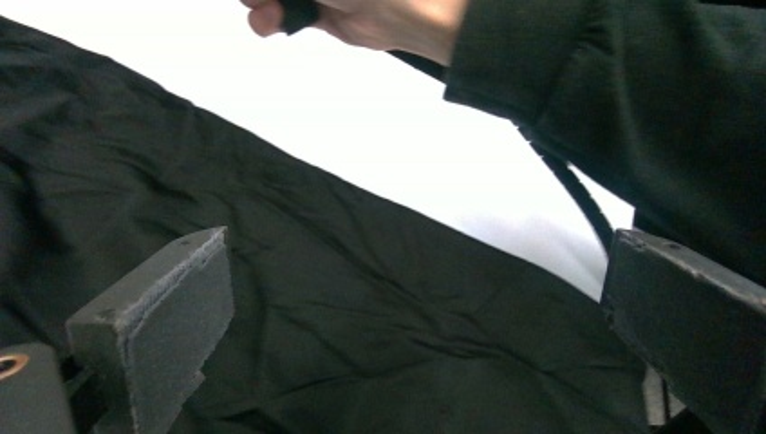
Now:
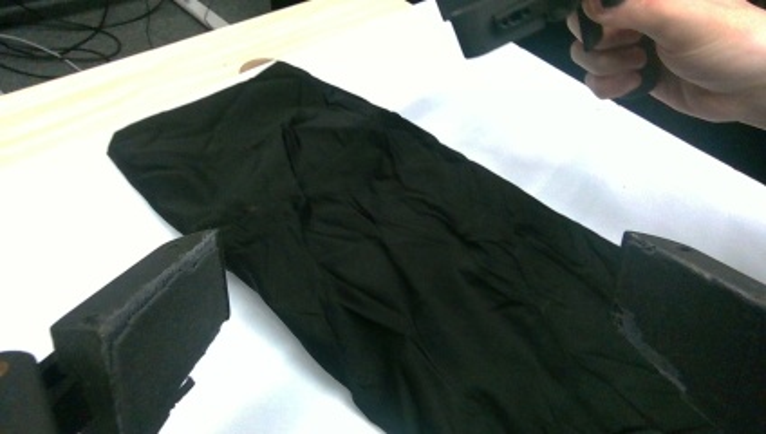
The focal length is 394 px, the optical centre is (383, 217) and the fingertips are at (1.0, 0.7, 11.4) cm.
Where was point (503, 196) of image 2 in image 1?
[233, 144]
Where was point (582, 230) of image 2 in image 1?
[322, 174]
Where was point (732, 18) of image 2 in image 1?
out of view
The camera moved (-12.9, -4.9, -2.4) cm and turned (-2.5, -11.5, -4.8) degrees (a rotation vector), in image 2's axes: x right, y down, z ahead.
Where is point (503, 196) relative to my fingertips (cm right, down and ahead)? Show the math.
Match in image 1: (233, 144)
Lens distortion: small
Without the rotation = (233, 144) rotated by (2.5, 11.5, 4.8) degrees = (324, 122)
Shift in x = 324 − 503 = -179 px
Pixels from centre = 324 − 383 = -59 px
Depth = (focal length × move right − pixels from centre × move ahead) ÷ shift = (394 × (-12.9) − (-59) × (-2.4)) ÷ (-179) = (-5082.6 − 141.6) ÷ (-179) = -5224.2 ÷ (-179) = 29.2 cm
Right of the camera = (x − centre x) × depth ÷ focal length = (503 − 383) × 29.2 ÷ 394 = 8.9 cm
Down from the camera = (y − centre y) × depth ÷ focal length = (196 − 217) × 29.2 ÷ 394 = -1.6 cm
Offset = (right, down, depth) − fingertips = (8.9, -1.6, 29.2) − (1.0, 0.7, 11.4) = (7.9, -2.3, 17.8) cm
Would closing now pinch that exact spot? no
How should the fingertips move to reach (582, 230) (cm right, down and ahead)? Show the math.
Match in image 1: (322, 174)
Lens distortion: small
Without the rotation = (322, 174) rotated by (2.5, 11.5, 4.8) degrees = (406, 155)
Shift in x = 406 − 582 = -176 px
Pixels from centre = 406 − 383 = 23 px
Depth = (focal length × move right − pixels from centre × move ahead) ÷ shift = (394 × (-12.9) − 23 × (-2.4)) ÷ (-176) = (-5082.6 − (-55.2)) ÷ (-176) = -5027.4 ÷ (-176) = 28.6 cm
Right of the camera = (x − centre x) × depth ÷ focal length = (582 − 383) × 28.6 ÷ 394 = 14.4 cm
Down from the camera = (y − centre y) × depth ÷ focal length = (230 − 217) × 28.6 ÷ 394 = 0.9 cm
Offset = (right, down, depth) − fingertips = (14.4, 0.9, 28.6) − (1.0, 0.7, 11.4) = (13.4, 0.2, 17.2) cm
Would closing now pinch that exact spot? no
